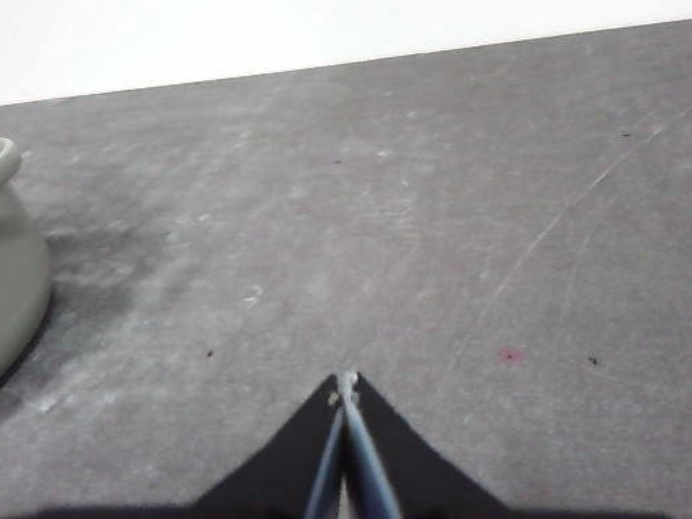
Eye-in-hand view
<question>If you measured straight from the point at (521, 140) to the point at (684, 175) with a ruler, what would you get? Tell me briefly.</question>
<answer>roughly 5 in</answer>
<question>If you stretched a string from the point at (40, 381) straight to the point at (554, 11), how long would it be? Tell me briefly.</question>
<answer>Around 25 in.</answer>
<question>Camera-to-point at (562, 0) range? Tell me briefly.</question>
<answer>Around 27 in.</answer>
<question>When you look at this photo, can you tell me which of the two, the point at (684, 175) or the point at (40, 381), is positioned farther away from the camera that took it? Tell me briefly.</question>
<answer>The point at (684, 175) lies farther out.</answer>
<question>Report the depth value at the point at (521, 140). Tell me briefly.</question>
<answer>It's about 19 in away.</answer>
<question>Of the point at (554, 11) and the point at (627, 204), which is a longer way from the camera? Tell me briefly.</question>
<answer>The point at (554, 11), it's more distant.</answer>
<question>Give an estimate of the distance between the point at (627, 204) and the point at (562, 0). Tell me briefly.</question>
<answer>approx 16 in</answer>
<question>Depth estimate for the point at (399, 124), please. Tell me briefly.</question>
<answer>Roughly 22 in.</answer>
